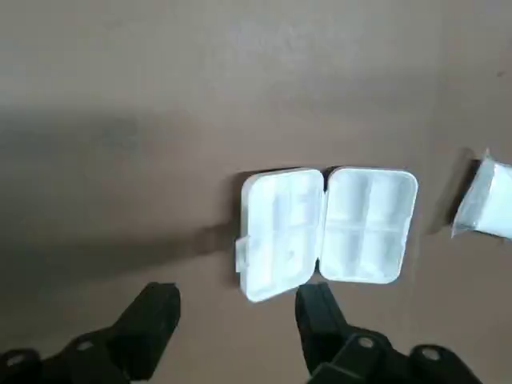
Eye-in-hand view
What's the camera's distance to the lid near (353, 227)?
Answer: 283 millimeters
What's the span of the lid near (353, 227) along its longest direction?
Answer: 154 millimeters
